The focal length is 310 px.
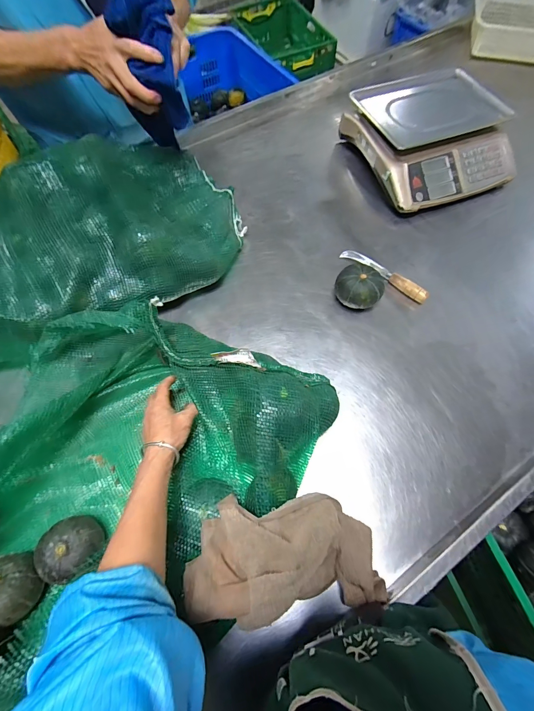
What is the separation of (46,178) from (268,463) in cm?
63.4

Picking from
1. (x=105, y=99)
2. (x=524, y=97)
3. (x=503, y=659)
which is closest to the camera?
(x=503, y=659)

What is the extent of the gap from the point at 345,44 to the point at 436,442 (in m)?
2.252

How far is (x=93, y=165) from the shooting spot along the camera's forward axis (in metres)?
0.574

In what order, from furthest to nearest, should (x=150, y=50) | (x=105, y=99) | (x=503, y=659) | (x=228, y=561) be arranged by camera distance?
(x=105, y=99), (x=150, y=50), (x=228, y=561), (x=503, y=659)

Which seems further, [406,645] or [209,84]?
[209,84]

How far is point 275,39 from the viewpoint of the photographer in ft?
5.962

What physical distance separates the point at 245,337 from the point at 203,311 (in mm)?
110

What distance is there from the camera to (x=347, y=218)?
29.94 inches

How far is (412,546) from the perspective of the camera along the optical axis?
0.472m

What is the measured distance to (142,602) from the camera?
0.886 ft

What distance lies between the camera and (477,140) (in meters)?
0.737

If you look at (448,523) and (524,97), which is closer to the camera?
(448,523)

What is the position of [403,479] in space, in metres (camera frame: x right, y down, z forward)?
(0.227, 0.207, 0.522)

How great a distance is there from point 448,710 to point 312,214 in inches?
31.75

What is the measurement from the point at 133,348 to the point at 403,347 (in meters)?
0.521

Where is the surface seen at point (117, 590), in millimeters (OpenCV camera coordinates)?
(-131, 206, 276)

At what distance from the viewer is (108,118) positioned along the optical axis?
27.27 inches

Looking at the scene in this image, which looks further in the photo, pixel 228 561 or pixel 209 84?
pixel 209 84

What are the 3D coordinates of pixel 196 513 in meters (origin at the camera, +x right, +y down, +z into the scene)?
(-0.099, 0.222, 0.441)

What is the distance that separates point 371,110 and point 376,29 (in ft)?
4.391

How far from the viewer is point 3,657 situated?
1.014 ft

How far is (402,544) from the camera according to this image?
476 millimetres
